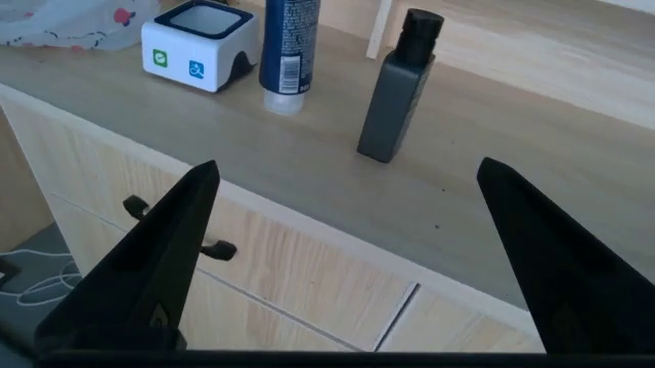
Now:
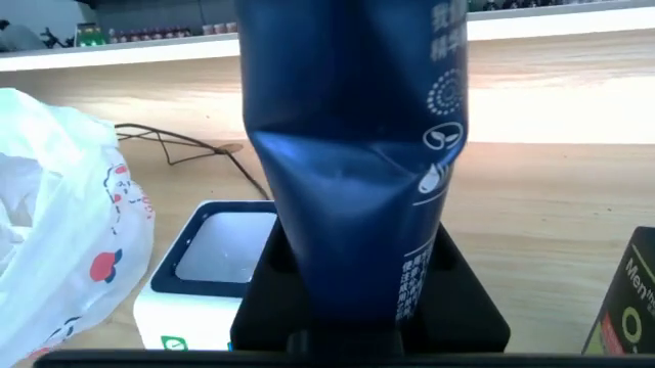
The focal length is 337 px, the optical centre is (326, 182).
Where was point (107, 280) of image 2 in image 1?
[124, 24]
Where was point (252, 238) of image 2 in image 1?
[219, 21]
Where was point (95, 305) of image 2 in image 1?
[114, 34]
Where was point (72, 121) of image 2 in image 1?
out of view
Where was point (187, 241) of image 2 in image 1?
[180, 11]
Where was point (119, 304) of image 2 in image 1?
[127, 47]
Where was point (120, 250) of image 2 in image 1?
[134, 12]
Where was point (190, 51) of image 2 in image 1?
out of view
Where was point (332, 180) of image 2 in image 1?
out of view
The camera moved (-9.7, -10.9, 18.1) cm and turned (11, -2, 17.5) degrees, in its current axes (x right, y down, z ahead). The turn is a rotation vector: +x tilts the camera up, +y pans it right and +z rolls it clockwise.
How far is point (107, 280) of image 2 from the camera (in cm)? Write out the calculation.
Match in image 1: (124, 24)
Lens distortion: small
Corrected for the turn = (124, 24) rotated by (-11, 2, -17.5) degrees = (123, 158)
Parallax in y = 158 - 280 = -122 px
Pixels from centre = 158 - 182 = -24 px
Depth = (focal length * move down - pixels from centre * move ahead) / parallax = (337 * (-10.9) - (-24) * 18.1) / (-122) = (-3673.3 - (-434.4)) / (-122) = -3238.9 / (-122) = 26.5 cm
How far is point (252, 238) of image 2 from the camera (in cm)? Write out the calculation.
Match in image 1: (219, 21)
Lens distortion: small
Corrected for the turn = (219, 21) rotated by (-11, 2, -17.5) degrees = (207, 129)
Parallax in y = 129 - 238 = -109 px
Pixels from centre = 129 - 182 = -53 px
Depth = (focal length * move down - pixels from centre * move ahead) / parallax = (337 * (-10.9) - (-53) * 18.1) / (-109) = (-3673.3 - (-959.3)) / (-109) = -2714 / (-109) = 24.9 cm
